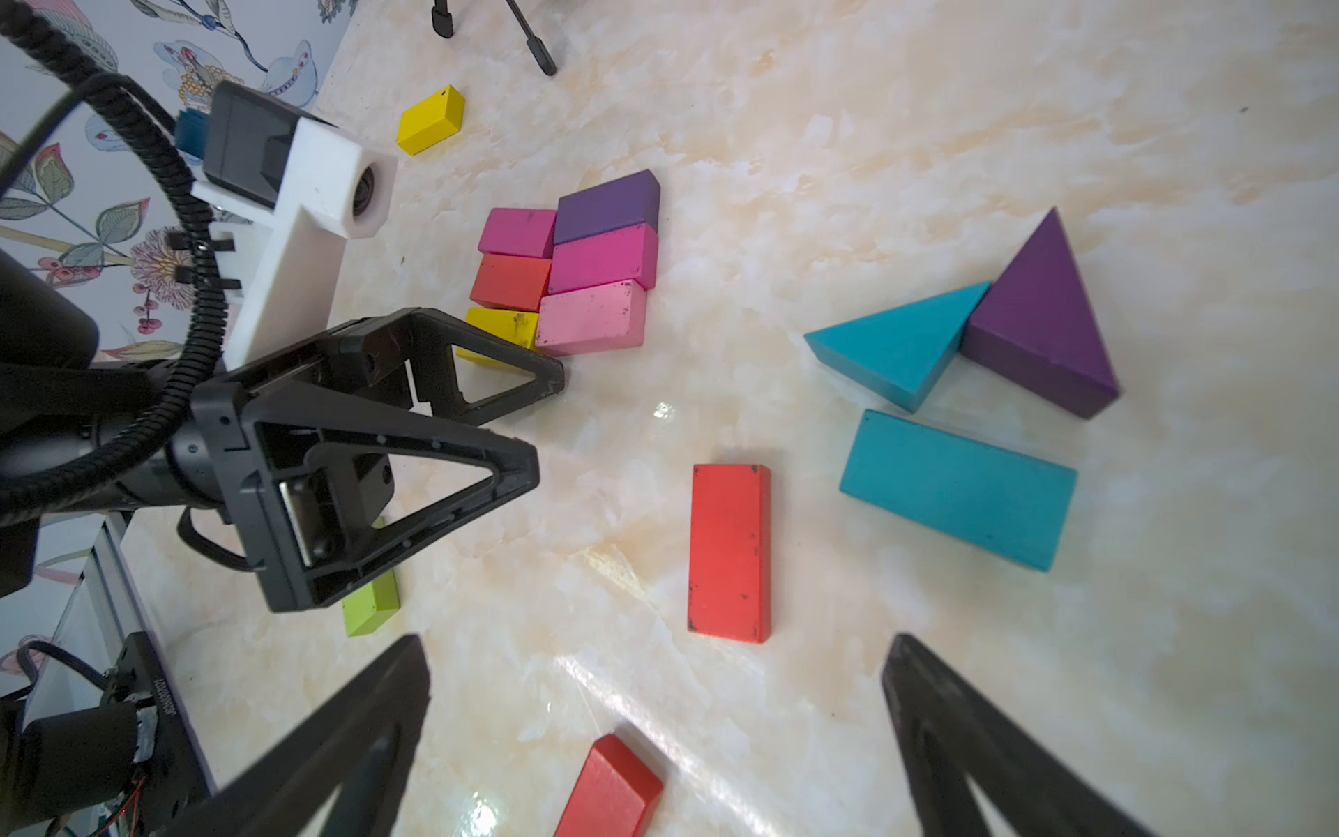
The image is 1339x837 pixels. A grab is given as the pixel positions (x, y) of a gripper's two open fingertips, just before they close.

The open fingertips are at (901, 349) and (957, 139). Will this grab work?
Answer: No

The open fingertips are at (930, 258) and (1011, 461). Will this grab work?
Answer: Yes

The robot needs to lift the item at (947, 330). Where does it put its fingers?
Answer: [[923, 278], [985, 430]]

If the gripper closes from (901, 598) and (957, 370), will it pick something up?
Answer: No

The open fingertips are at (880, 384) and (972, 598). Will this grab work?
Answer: No

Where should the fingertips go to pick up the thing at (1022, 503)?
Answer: [[831, 430], [1096, 550]]

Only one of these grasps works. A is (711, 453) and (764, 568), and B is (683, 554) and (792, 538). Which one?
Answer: B

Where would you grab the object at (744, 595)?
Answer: [[677, 545], [800, 553]]

